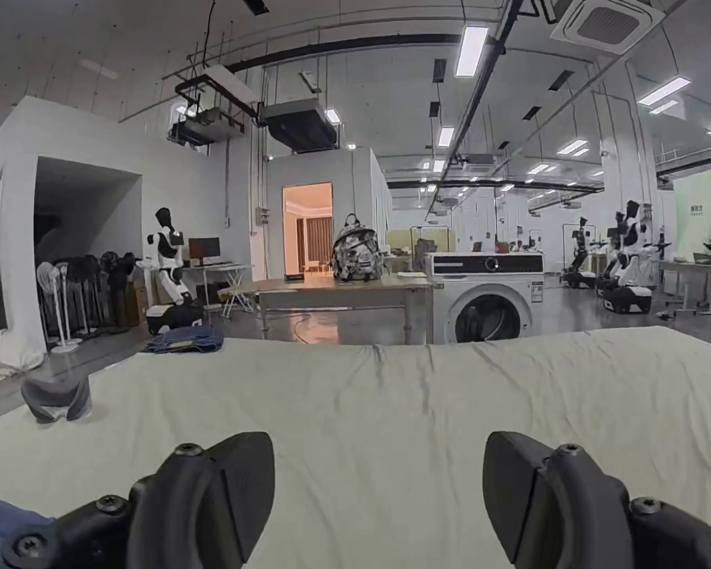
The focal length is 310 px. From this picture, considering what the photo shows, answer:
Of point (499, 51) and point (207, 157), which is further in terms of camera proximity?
point (207, 157)

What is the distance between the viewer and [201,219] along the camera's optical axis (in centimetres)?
557.2

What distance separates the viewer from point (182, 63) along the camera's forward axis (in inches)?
176.58

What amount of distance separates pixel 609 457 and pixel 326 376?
636mm

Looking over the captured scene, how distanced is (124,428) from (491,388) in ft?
2.516

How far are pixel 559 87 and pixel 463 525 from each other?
942.5 cm

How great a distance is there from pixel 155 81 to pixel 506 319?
717.6 cm

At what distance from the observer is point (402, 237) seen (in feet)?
25.155

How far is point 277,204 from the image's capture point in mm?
6673

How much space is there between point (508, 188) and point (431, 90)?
3165 mm

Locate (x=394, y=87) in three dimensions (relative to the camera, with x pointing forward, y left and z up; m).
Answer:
(6.896, -0.925, 5.003)

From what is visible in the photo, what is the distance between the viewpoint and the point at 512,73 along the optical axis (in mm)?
5752

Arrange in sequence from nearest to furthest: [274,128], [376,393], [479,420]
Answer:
[479,420] → [376,393] → [274,128]

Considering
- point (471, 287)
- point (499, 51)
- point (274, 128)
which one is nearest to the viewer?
point (471, 287)

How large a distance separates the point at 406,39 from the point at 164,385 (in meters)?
4.450

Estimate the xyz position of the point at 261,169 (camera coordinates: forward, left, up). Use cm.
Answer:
(636.4, 207.7, 251.2)

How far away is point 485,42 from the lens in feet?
9.362

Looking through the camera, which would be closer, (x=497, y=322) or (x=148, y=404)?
(x=148, y=404)

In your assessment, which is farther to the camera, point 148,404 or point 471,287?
point 471,287

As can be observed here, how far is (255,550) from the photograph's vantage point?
250 mm

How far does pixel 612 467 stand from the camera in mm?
295

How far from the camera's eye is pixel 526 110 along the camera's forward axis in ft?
22.831

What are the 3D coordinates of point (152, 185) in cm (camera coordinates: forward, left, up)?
(434.7, 338.8, 165.7)
